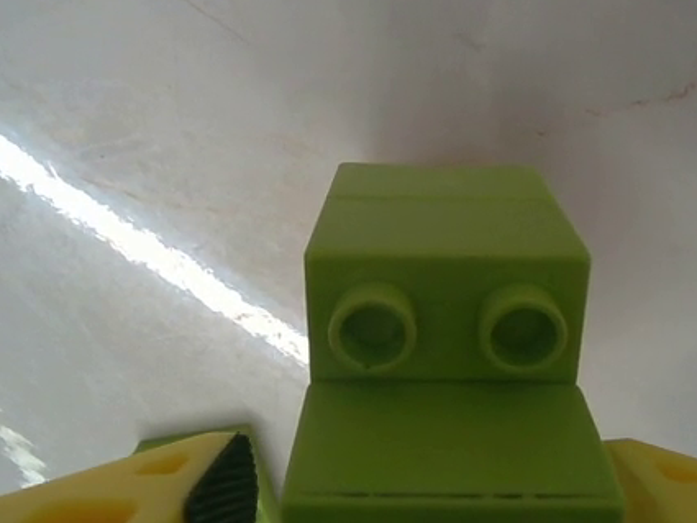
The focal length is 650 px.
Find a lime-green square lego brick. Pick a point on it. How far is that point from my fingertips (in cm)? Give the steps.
Where the fingertips would meet: pixel (422, 465), depth: about 9.4 cm
Lime-green square lego brick: pixel (451, 258), depth: about 7.9 cm
Forward = object depth - fingertip depth = 7.9 - 9.4 = -1.5 cm
Right of the fingertips: about 0.3 cm
Down from the fingertips: about -3.1 cm
Straight-line distance = sqrt(forward^2 + right^2 + down^2) = sqrt((-1.5)^2 + 0.3^2 + (-3.1)^2) = 3.5 cm
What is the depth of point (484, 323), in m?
0.078
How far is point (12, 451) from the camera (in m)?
0.173
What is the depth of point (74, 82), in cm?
13.7
